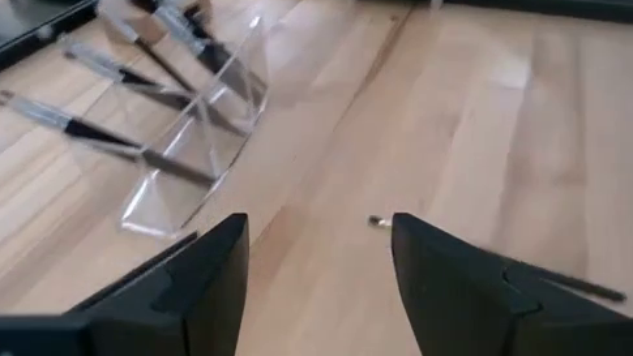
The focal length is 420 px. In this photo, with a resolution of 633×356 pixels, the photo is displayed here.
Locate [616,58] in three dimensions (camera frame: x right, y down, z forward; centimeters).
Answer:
(28.8, -11.6, 42.3)

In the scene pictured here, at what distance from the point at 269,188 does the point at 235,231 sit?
0.22 meters

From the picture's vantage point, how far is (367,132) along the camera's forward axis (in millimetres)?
353

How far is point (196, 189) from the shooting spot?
308mm

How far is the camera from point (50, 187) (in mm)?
314

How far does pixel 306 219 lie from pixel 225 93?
10.9 cm

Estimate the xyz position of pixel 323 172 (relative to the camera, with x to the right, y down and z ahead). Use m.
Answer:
(0.004, -0.004, 0.320)

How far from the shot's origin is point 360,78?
41.0cm

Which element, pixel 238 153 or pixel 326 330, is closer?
pixel 326 330

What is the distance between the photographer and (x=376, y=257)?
26.6 centimetres

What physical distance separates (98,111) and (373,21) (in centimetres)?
32.1

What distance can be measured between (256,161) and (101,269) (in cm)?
13.4

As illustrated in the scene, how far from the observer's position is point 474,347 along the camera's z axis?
73mm

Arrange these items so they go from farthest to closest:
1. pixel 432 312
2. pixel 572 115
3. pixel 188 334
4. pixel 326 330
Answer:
pixel 572 115, pixel 326 330, pixel 432 312, pixel 188 334

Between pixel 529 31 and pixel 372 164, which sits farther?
pixel 529 31

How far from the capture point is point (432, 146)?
0.34 m

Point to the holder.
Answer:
(189, 119)

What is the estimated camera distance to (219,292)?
0.249ft
